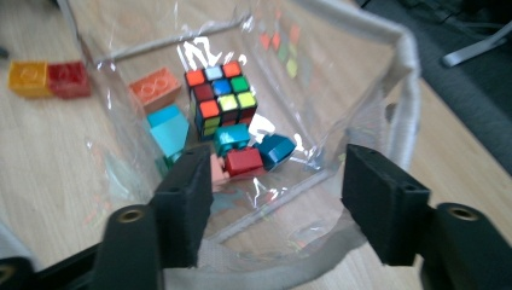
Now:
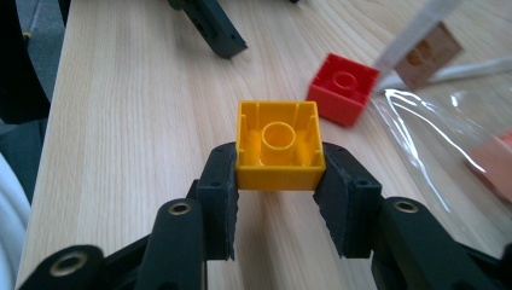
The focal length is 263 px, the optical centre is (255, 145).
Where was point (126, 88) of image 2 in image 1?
out of view
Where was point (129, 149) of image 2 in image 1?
out of view
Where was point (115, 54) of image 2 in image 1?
out of view
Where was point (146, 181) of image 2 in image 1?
out of view
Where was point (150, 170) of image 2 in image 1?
out of view
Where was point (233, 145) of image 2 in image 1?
out of view
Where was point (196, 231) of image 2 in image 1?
on the gripper
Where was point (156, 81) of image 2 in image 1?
out of view
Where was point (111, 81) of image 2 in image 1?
out of view
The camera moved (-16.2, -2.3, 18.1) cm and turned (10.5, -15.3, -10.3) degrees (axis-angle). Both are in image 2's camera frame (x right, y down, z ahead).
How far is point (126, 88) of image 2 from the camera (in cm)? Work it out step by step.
Same point in image 1: out of view, so can't triangulate
Depth by eye ≈ 16.6 cm
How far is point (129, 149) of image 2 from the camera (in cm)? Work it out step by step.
Same point in image 1: out of view, so can't triangulate
Depth by eye ≈ 14.3 cm
